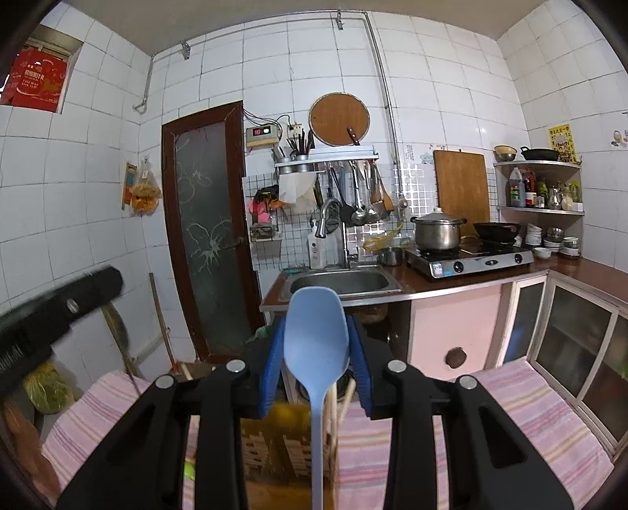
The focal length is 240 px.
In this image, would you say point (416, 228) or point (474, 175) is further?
point (474, 175)

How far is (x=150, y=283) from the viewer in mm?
1540

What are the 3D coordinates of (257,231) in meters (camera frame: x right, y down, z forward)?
(-0.321, -0.146, 1.318)

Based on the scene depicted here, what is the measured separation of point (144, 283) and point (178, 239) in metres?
0.449

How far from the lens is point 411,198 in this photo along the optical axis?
1.371 metres

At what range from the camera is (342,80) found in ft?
4.105

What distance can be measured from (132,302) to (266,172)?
128.4 centimetres

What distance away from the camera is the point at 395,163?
133.9 centimetres

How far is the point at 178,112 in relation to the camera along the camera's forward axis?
1.313 metres

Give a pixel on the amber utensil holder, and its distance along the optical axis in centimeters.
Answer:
(283, 432), 21.5 centimeters

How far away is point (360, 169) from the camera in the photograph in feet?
4.346

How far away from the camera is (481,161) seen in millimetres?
1296

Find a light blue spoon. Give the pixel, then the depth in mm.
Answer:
[315,337], 107 mm

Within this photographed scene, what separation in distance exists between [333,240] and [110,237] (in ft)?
4.756

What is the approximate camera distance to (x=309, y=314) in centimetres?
10.9

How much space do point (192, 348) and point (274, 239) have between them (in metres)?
1.167

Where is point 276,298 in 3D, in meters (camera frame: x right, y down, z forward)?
(-0.160, 0.172, 1.001)

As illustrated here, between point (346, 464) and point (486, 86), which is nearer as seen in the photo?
point (346, 464)

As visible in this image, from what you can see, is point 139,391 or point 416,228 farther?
point 416,228
